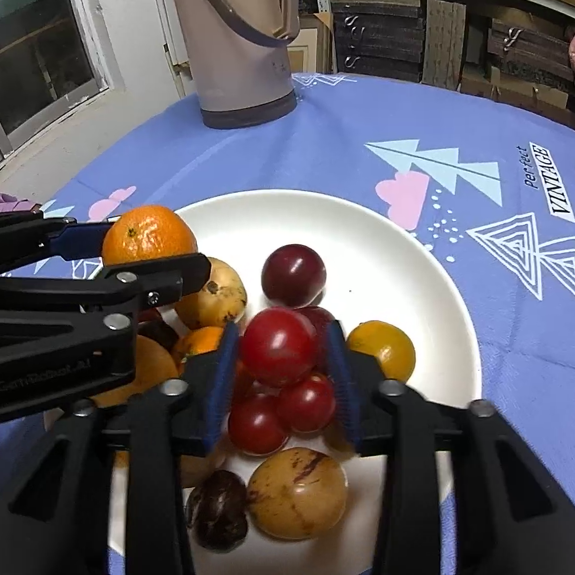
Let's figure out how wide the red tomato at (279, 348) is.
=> Approximately 3.1 cm
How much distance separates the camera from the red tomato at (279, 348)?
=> Approximately 10.5 cm
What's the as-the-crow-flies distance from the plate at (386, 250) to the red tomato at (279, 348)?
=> Approximately 11.5 cm
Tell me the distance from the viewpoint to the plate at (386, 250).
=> Approximately 19.0 cm
